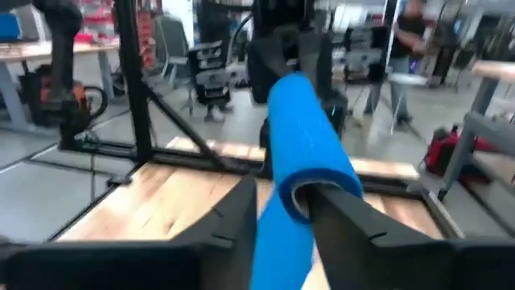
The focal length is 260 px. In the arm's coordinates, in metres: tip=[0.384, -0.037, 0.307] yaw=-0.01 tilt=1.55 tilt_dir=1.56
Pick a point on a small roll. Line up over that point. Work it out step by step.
Small roll: at (310, 158)
Where the gripper would land: (281, 186)
Offset right in the picture ≈ 0.008 m
Offset up in the picture ≈ -0.010 m, after correcting for the viewing angle (in raw pixels, the point is above the landing spot)
Picture right, in the arm's axes = (cos(yaw), sin(yaw)) = (cos(-0.01), sin(-0.01)) = (1.000, -0.010)
Picture up, in the arm's axes = (-sin(yaw), cos(yaw)) = (0.010, 1.000)
Move = offset right × picture right + offset up × picture up = 0.008 × (1.000, -0.010) + (-0.010) × (0.010, 1.000) = (0.008, -0.010) m
New position = tip + move = (0.384, -0.037) + (0.008, -0.010) = (0.392, -0.047) m
Length of the move = √(0.008² + (-0.010)²) = 0.013 m
Lined up before the move (within 0.02 m)? 0.013 < 0.02, so yes
